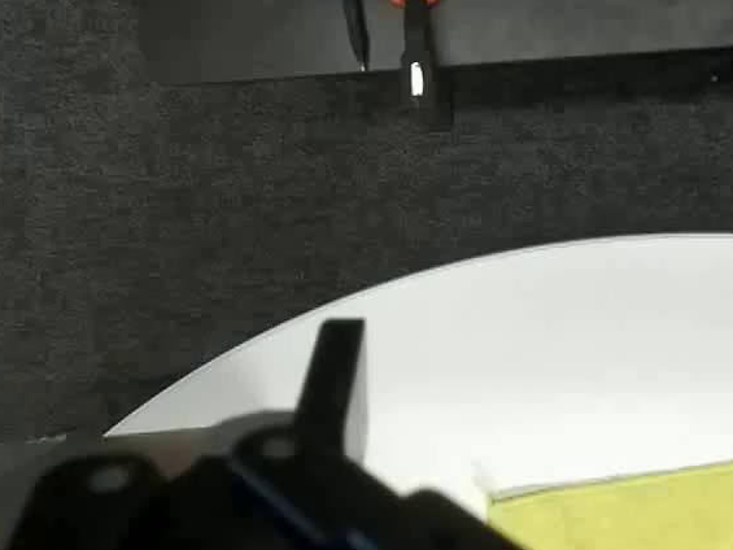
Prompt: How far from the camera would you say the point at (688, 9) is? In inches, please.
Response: 22.6 in.

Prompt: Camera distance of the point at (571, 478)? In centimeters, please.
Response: 66.0 cm.

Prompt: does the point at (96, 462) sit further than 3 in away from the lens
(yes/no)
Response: Yes

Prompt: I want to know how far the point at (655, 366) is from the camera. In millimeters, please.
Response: The depth is 636 mm.

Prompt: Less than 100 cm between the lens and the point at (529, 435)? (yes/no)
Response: Yes

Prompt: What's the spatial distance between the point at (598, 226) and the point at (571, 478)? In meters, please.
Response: Approximately 0.821 m.

